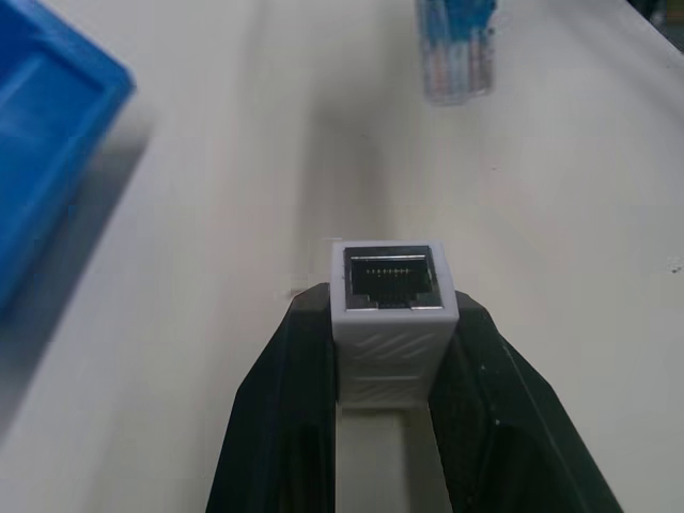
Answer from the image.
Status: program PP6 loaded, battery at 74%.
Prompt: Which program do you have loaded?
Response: Program PP6 is loaded.

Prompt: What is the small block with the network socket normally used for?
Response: Joining network cables

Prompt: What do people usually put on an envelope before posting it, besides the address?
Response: A postage stamp

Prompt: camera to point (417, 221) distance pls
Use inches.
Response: 5.3 in

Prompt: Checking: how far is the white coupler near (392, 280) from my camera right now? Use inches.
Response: 3.0 in

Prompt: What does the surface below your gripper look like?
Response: It is a plain, pale surface with a few small marks.

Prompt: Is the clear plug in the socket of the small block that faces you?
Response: No

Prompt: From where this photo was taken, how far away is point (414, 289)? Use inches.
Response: 2.9 in

